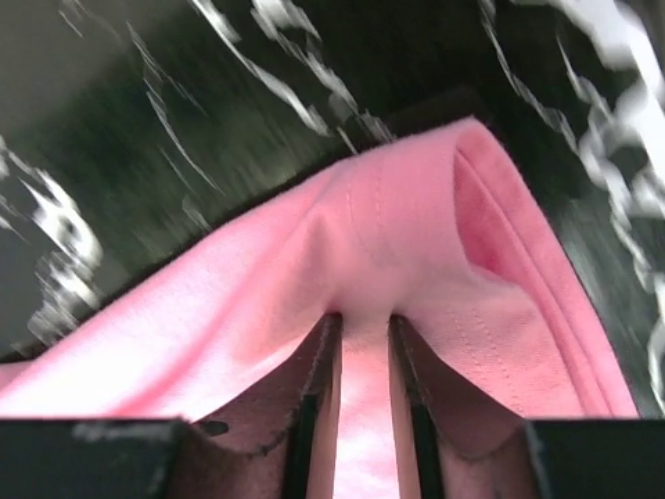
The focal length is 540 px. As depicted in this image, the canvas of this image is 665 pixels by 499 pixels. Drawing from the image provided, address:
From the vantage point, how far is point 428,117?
0.123 m

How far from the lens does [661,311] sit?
129 mm

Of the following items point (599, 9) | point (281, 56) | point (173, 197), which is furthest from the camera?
point (173, 197)

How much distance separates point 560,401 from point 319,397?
0.077 meters

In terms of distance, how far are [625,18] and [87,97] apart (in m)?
0.127

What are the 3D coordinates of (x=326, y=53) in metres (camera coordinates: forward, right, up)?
(0.122, -0.001, 0.044)

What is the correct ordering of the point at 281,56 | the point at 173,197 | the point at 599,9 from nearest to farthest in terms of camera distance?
the point at 599,9, the point at 281,56, the point at 173,197

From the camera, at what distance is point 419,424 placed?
3.07 inches

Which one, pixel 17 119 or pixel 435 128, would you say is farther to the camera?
pixel 17 119

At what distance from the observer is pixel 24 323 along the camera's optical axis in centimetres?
18.8

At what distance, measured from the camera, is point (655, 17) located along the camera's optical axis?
0.102 metres

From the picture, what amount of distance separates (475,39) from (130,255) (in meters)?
0.112

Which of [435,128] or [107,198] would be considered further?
[107,198]

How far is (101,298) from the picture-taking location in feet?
0.573

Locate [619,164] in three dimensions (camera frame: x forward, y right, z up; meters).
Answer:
(0.116, 0.064, 0.019)

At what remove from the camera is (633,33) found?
10.5 centimetres

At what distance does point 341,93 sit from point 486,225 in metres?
0.045

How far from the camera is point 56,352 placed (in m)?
0.170

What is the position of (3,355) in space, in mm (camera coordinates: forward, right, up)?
(199, -117, -38)

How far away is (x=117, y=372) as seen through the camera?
0.544 ft

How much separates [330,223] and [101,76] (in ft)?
0.225

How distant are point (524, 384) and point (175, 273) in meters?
0.097
